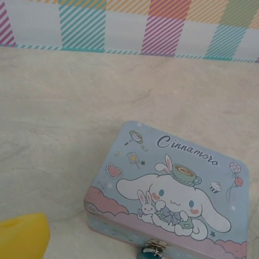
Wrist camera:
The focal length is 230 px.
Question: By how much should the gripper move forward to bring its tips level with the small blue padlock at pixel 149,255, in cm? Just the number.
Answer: 10.0

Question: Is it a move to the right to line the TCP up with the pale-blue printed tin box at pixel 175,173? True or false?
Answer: True

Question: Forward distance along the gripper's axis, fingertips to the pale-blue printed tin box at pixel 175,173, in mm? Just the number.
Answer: 152

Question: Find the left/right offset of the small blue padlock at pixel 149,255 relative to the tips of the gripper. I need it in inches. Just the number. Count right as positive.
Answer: -0.5

